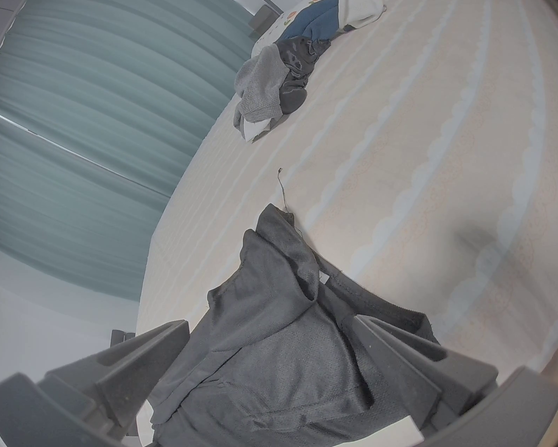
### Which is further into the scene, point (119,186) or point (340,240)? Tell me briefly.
Point (119,186) lies farther out.

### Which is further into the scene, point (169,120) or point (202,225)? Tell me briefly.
Point (169,120) lies farther out.

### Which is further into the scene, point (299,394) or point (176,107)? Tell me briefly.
Point (176,107) lies farther out.

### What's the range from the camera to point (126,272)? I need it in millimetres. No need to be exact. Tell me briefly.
Looks like 1615mm.

